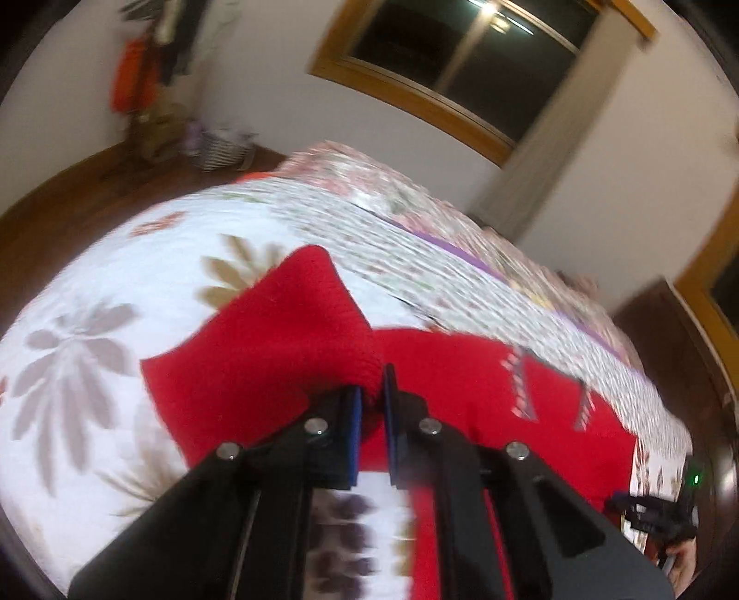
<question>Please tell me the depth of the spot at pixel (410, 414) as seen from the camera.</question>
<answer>8.4 cm</answer>
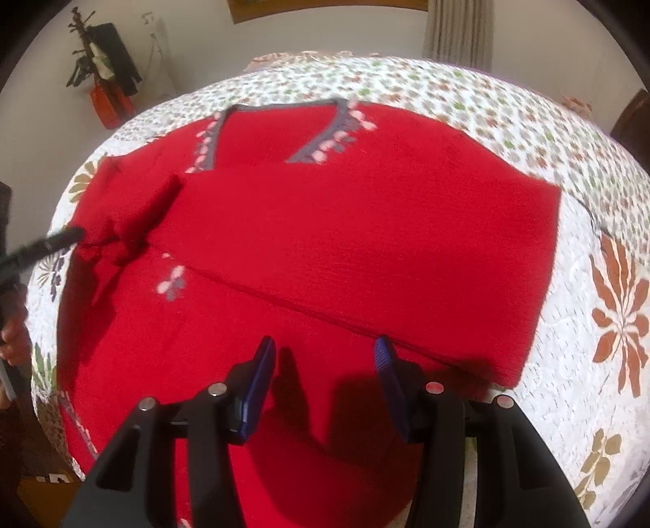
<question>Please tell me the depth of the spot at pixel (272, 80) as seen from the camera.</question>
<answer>26.9 cm</answer>
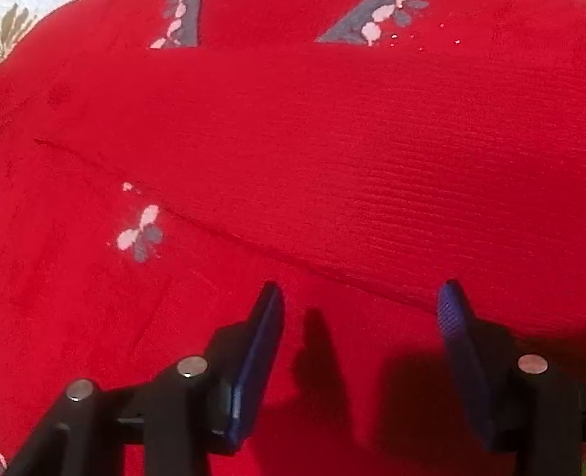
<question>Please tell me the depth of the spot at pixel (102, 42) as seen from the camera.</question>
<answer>27.2 cm</answer>
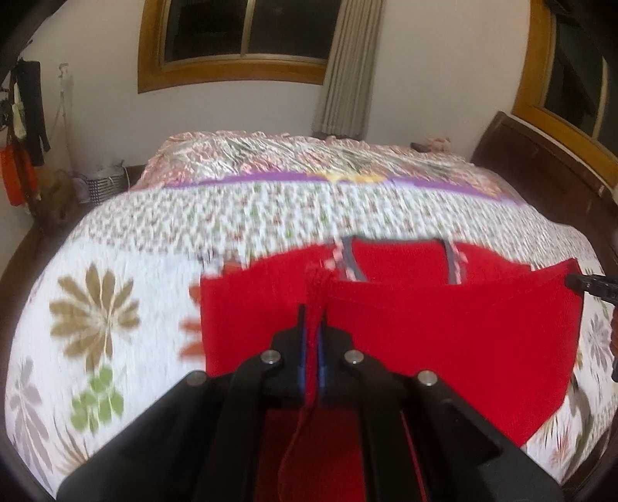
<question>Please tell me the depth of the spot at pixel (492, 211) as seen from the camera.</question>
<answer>39.5 cm</answer>
